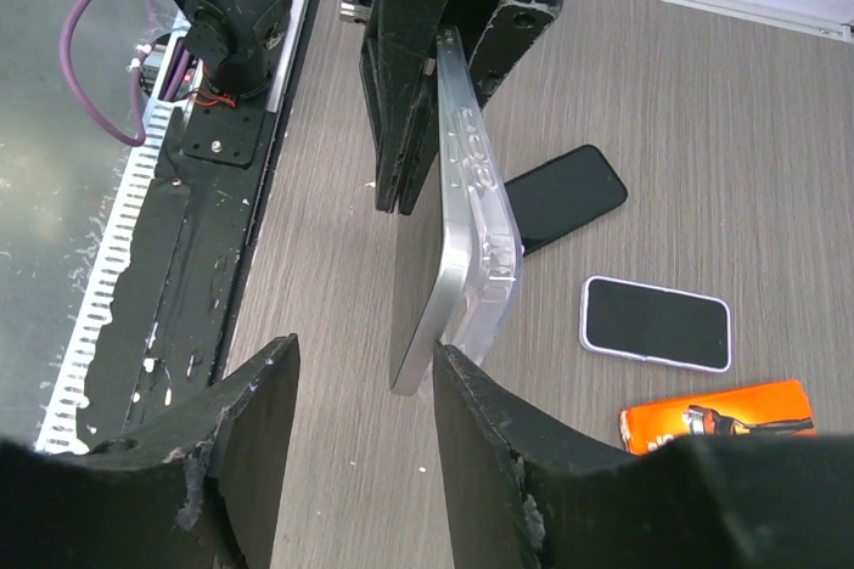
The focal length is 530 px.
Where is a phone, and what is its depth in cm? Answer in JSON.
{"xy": [649, 322], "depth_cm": 51.5}
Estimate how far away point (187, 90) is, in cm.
53.9
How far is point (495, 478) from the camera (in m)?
0.074
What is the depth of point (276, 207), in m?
0.519
